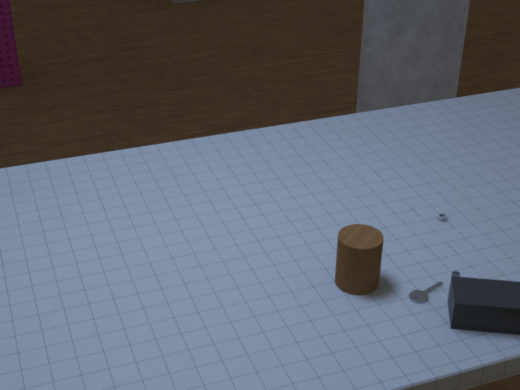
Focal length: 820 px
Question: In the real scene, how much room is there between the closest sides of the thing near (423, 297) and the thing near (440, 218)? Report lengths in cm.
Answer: 13.7

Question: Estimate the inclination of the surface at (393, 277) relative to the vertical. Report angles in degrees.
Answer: 90

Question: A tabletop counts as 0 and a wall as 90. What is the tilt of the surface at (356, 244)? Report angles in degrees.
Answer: 2

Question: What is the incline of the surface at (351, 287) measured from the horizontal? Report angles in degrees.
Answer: 90

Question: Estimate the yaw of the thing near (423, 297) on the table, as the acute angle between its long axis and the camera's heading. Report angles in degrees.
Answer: 50

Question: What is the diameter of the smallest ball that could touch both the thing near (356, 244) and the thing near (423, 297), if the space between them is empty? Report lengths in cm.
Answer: 3.8

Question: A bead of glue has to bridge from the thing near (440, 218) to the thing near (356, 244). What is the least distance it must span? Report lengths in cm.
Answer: 15.7

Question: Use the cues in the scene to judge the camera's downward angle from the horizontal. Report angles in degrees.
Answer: 31

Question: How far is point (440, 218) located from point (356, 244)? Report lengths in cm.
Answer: 21.0

